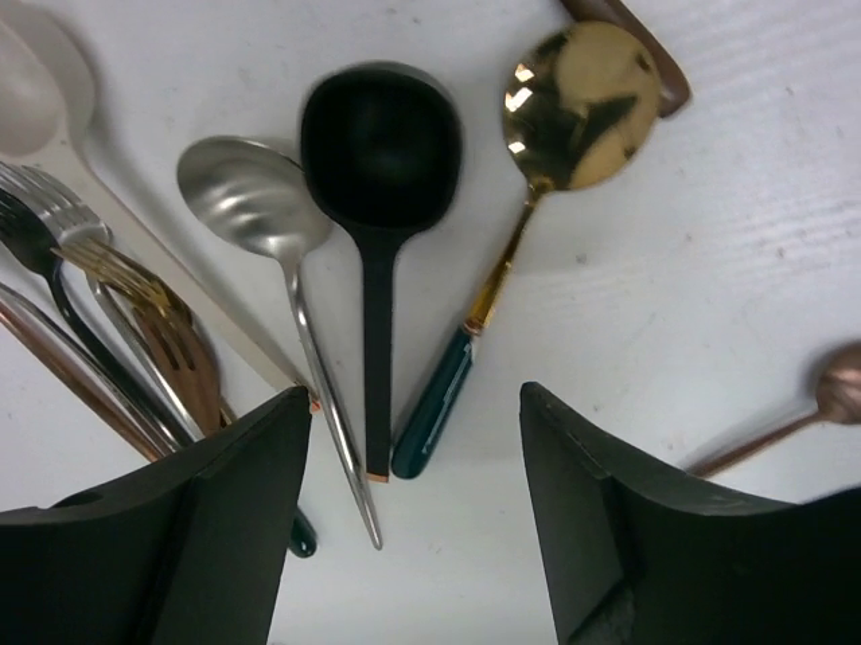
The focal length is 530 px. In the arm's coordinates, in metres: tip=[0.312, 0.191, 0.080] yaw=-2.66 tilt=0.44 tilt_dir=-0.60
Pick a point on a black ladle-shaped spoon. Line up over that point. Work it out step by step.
Black ladle-shaped spoon: pixel (381, 141)
Spot straight below the gripper: (450, 311)
Gap right in the picture ≈ -0.015 m
Gap up in the picture ≈ 0.064 m
Picture right, in the arm's axes = (cos(yaw), sin(yaw)) = (cos(-2.66), sin(-2.66)) = (-0.886, -0.463)
Picture up, in the arm's axes = (-sin(yaw), cos(yaw)) = (0.463, -0.886)
Move = gap right × picture right + gap up × picture up = -0.015 × (-0.886, -0.463) + 0.064 × (0.463, -0.886) = (0.043, -0.050) m
New position = tip + move = (0.312, 0.191) + (0.043, -0.050) = (0.355, 0.141) m
Length of the move = √(0.043² + (-0.050)²) = 0.066 m
Lined up before the move (within 0.02 m)? 0.066 ≥ 0.02, so no
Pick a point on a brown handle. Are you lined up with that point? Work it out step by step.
Brown handle: pixel (674, 73)
Spot straight below the gripper: (450, 311)
Gap right in the picture ≈ 0.062 m
Gap up in the picture ≈ 0.080 m
Picture right, in the arm's axes = (cos(yaw), sin(yaw)) = (cos(-2.66), sin(-2.66)) = (-0.886, -0.463)
Picture up, in the arm's axes = (-sin(yaw), cos(yaw)) = (0.463, -0.886)
Move = gap right × picture right + gap up × picture up = 0.062 × (-0.886, -0.463) + 0.080 × (0.463, -0.886) = (-0.018, -0.100) m
New position = tip + move = (0.312, 0.191) + (-0.018, -0.100) = (0.294, 0.091) m
Length of the move = √((-0.018)² + (-0.100)²) = 0.102 m
Lined up (within 0.02 m)? 0.102 ≥ 0.02, so no
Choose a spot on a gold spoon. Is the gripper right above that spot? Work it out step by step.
Gold spoon: pixel (838, 389)
Spot straight below the gripper: (450, 311)
Gap right in the picture ≈ 0.134 m
Gap up in the picture ≈ -0.017 m
Picture right, in the arm's axes = (cos(yaw), sin(yaw)) = (cos(-2.66), sin(-2.66)) = (-0.886, -0.463)
Picture up, in the arm's axes = (-sin(yaw), cos(yaw)) = (0.463, -0.886)
Move = gap right × picture right + gap up × picture up = 0.134 × (-0.886, -0.463) + (-0.017) × (0.463, -0.886) = (-0.127, -0.047) m
New position = tip + move = (0.312, 0.191) + (-0.127, -0.047) = (0.185, 0.144) m
Length of the move = √((-0.127)² + (-0.047)²) = 0.135 m
Lined up (within 0.02 m)? 0.135 ≥ 0.02, so no
